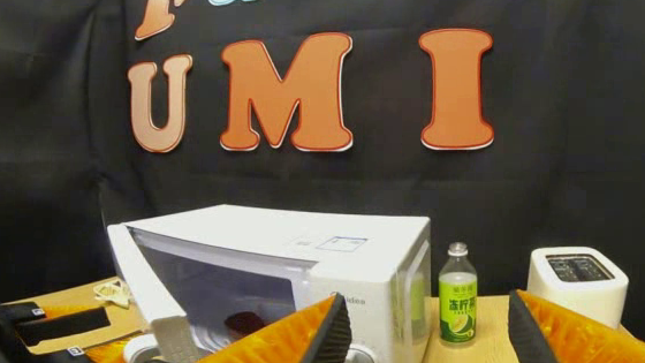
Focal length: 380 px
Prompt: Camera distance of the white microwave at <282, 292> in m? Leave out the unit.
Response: 0.702

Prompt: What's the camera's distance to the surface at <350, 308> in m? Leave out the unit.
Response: 0.332

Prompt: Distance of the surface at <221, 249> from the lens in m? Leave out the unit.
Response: 0.420

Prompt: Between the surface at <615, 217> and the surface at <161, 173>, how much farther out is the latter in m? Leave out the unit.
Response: 0.414

